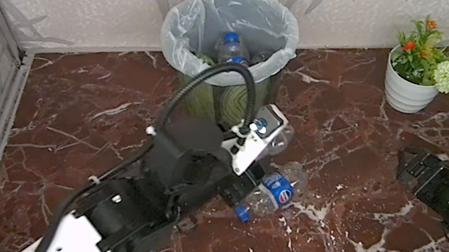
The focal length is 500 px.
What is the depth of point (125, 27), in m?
1.214
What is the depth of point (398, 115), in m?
1.113
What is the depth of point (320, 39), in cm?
125.1
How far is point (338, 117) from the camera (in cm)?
110.2
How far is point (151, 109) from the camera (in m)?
1.123
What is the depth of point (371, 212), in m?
0.956
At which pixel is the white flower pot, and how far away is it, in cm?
(406, 95), 105.3 cm
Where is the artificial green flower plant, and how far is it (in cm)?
(422, 54), 100.9 cm
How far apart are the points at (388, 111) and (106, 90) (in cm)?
65.0
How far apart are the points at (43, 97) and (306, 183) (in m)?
0.628
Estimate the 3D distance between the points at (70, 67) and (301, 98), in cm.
56.2
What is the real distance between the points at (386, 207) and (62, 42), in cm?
85.8
